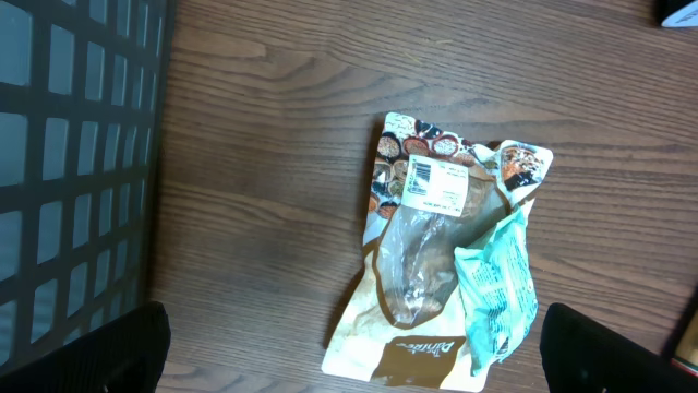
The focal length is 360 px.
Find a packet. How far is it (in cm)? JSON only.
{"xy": [440, 314], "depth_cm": 29.3}
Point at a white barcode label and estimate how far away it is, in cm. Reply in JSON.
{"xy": [434, 192], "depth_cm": 27.5}
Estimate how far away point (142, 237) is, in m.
0.28
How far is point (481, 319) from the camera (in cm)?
28.6
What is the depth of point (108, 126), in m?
0.20
